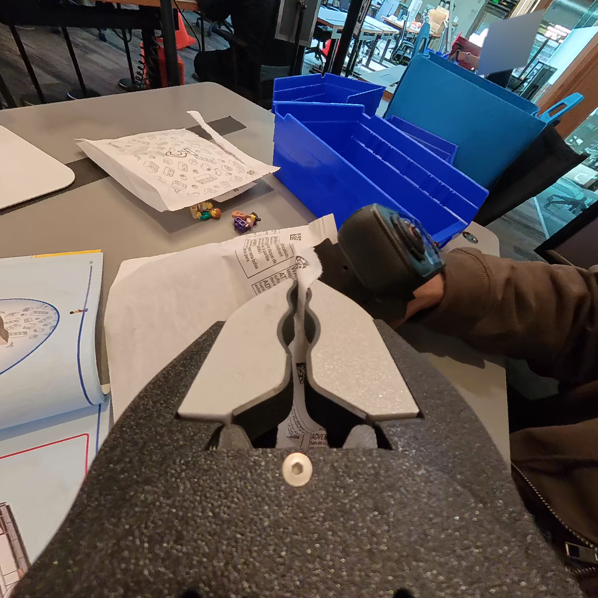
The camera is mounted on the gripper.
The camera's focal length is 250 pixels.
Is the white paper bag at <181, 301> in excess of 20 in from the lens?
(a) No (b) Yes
a

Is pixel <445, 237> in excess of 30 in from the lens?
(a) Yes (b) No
b

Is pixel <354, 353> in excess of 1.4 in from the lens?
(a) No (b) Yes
b

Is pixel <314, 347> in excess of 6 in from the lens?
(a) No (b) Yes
a

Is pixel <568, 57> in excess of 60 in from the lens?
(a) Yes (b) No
a

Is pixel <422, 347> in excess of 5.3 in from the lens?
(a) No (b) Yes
b

